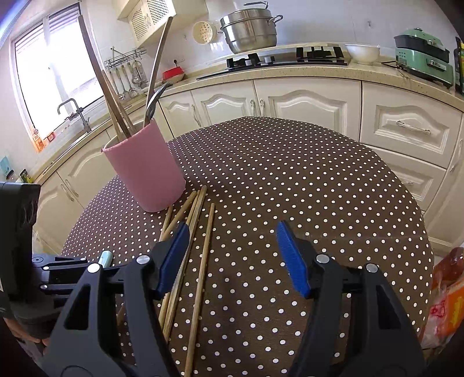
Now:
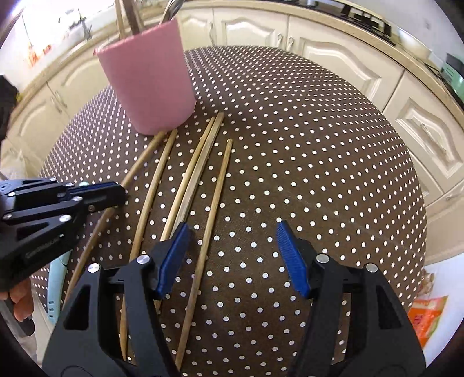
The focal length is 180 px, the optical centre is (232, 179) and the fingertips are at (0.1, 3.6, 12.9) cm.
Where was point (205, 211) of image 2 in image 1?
[199, 257]
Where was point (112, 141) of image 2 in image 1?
[125, 219]
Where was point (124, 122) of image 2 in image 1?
[133, 204]
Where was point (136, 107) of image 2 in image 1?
[141, 191]
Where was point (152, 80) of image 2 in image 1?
[147, 168]
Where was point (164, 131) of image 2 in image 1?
[164, 207]
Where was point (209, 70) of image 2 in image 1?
[192, 153]
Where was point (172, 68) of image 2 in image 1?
[158, 159]
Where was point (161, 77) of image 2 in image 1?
[152, 166]
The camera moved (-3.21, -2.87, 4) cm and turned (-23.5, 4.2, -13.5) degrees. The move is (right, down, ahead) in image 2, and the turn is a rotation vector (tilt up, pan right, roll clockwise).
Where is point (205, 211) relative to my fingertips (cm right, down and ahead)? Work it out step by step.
In image 1: (199, 257)
Lens distortion: too large to triangulate
Estimated depth ≈ 13.1 cm
Right of the camera = (x − centre x) × depth / focal length = (205 − 232) × 13.1 / 180 = -2.0 cm
Down from the camera = (y − centre y) × depth / focal length = (211 − 179) × 13.1 / 180 = 2.3 cm
Offset = (right, down, depth) − fingertips = (-2.0, 2.3, 13.1) − (0.1, 3.6, 12.9) = (-2.1, -1.3, 0.2) cm
Between the fingers? maybe
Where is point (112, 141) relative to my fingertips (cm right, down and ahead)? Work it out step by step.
In image 1: (125, 219)
Lens distortion: too large to triangulate
Estimated depth ≈ 17.5 cm
Right of the camera ≈ -14.2 cm
Down from the camera ≈ -4.6 cm
Offset = (right, down, depth) − fingertips = (-14.2, -4.6, 17.5) − (0.1, 3.6, 12.9) = (-14.3, -8.2, 4.6) cm
Between the fingers? no
